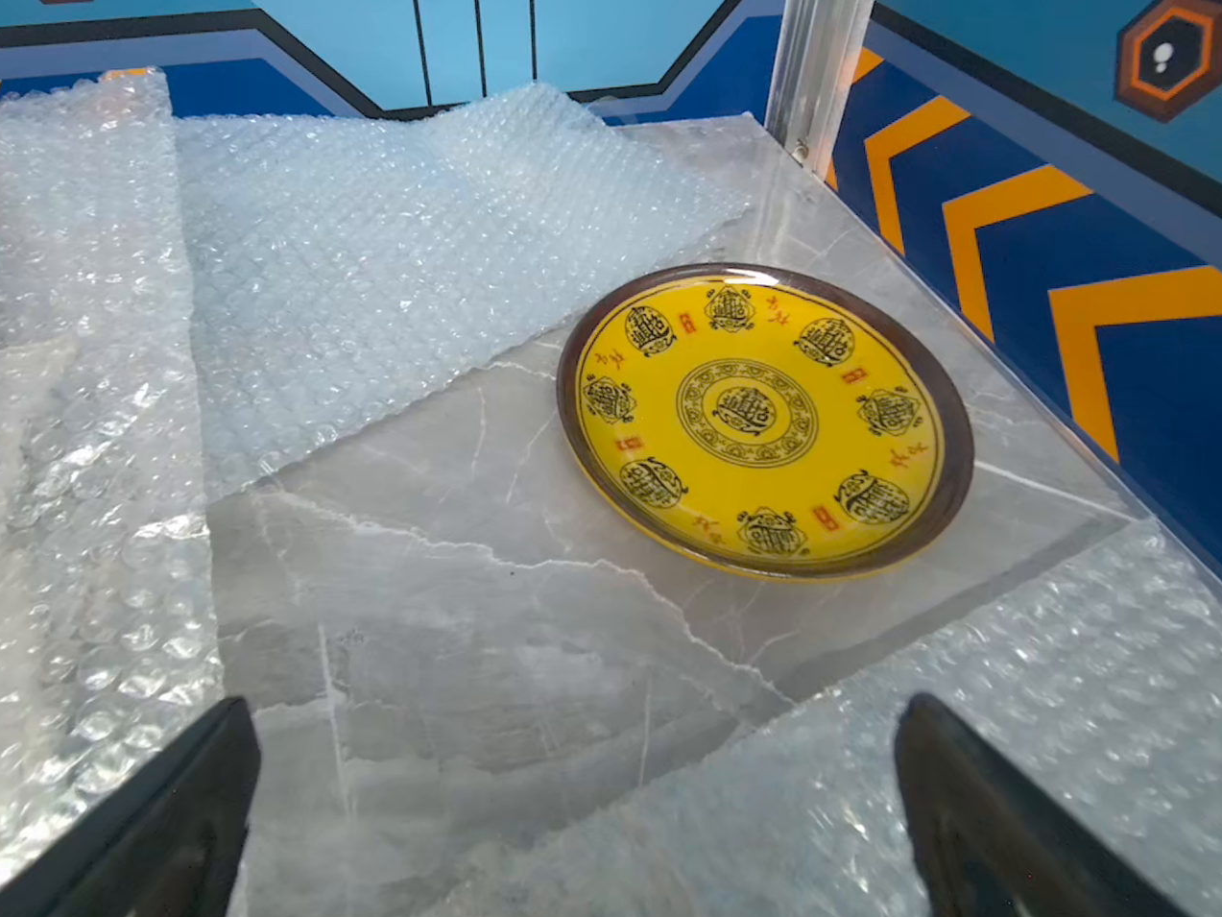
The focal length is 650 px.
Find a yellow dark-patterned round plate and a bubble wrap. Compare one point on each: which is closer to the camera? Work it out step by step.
Yellow dark-patterned round plate: at (763, 418), depth: about 25.8 cm
Bubble wrap: at (393, 250), depth: about 30.2 cm
Compare the depths: 25.8 < 30.2
Answer: yellow dark-patterned round plate
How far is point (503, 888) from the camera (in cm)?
15.2
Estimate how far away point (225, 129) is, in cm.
32.5
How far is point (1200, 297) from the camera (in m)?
0.249
